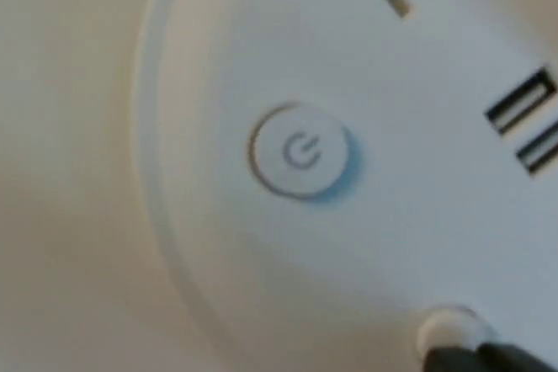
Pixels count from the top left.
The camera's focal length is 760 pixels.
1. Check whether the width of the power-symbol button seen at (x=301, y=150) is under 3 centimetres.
yep
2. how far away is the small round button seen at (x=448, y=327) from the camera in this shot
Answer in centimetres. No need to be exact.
14 centimetres
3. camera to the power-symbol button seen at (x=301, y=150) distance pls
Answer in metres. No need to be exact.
0.13 metres
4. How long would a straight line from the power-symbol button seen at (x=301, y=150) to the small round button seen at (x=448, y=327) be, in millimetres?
41 millimetres
